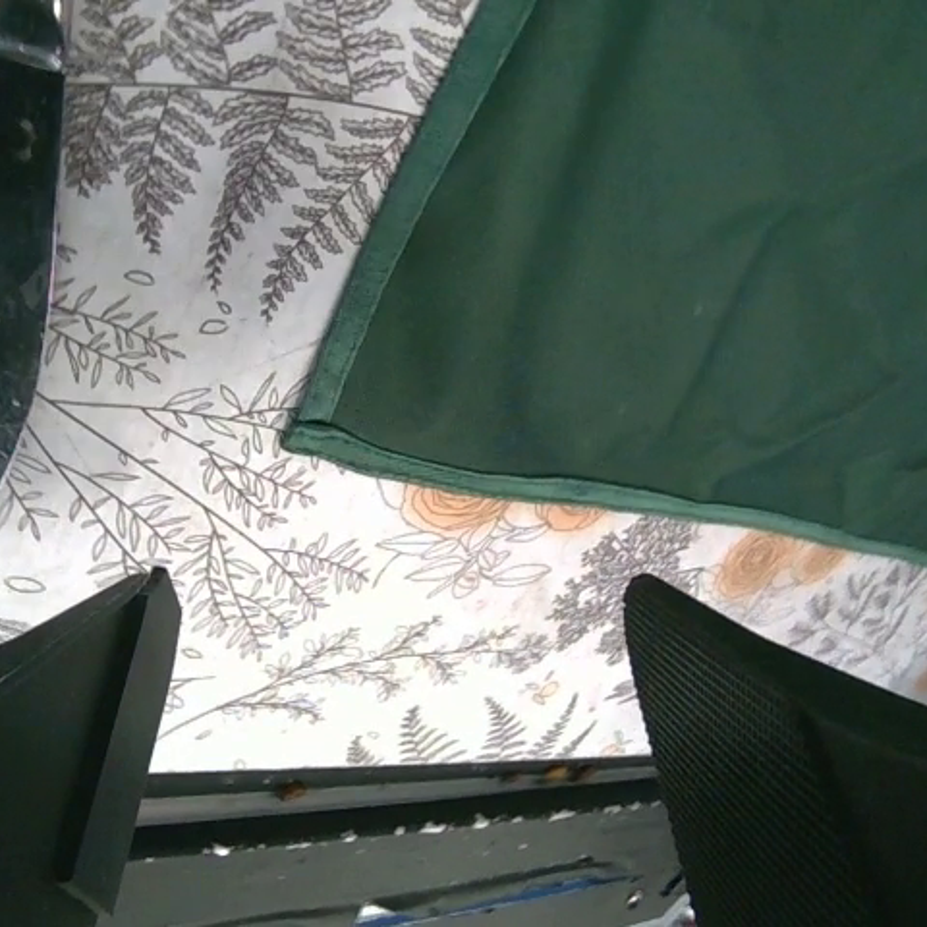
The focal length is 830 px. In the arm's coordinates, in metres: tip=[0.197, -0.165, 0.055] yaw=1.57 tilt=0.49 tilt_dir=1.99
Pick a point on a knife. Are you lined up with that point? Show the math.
Knife: at (6, 182)
Going straight down, the gripper lands at: (309, 447)
Error right in the image ~ -0.043 m
Error up in the image ~ 0.065 m
Image right, in the arm's axes = (cos(yaw), sin(yaw)) = (cos(1.57), sin(1.57)) = (0.001, 1.000)
Image up, in the arm's axes = (-sin(yaw), cos(yaw)) = (-1.000, 0.001)
Move = error right * image right + error up * image up = -0.043 * (0.001, 1.000) + 0.065 * (-1.000, 0.001) = (-0.065, -0.043) m
Goal = tip + move = (0.197, -0.165) + (-0.065, -0.043) = (0.132, -0.208) m
Length of the move = sqrt((-0.065)**2 + (-0.043)**2) = 0.078 m
Lined up (within 0.02 m)? 0.078 >= 0.02, so no
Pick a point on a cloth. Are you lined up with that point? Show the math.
Cloth: at (785, 280)
Going straight down, the gripper lands at: (309, 447)
Error right in the image ~ 0.133 m
Error up in the image ~ 0.011 m
Image right, in the arm's axes = (cos(yaw), sin(yaw)) = (cos(1.57), sin(1.57)) = (0.001, 1.000)
Image up, in the arm's axes = (-sin(yaw), cos(yaw)) = (-1.000, 0.001)
Move = error right * image right + error up * image up = 0.133 * (0.001, 1.000) + 0.011 * (-1.000, 0.001) = (-0.011, 0.133) m
Goal = tip + move = (0.197, -0.165) + (-0.011, 0.133) = (0.186, -0.032) m
Length of the move = sqrt((-0.011)**2 + 0.133**2) = 0.133 m
Lined up (within 0.02 m)? 0.133 >= 0.02, so no
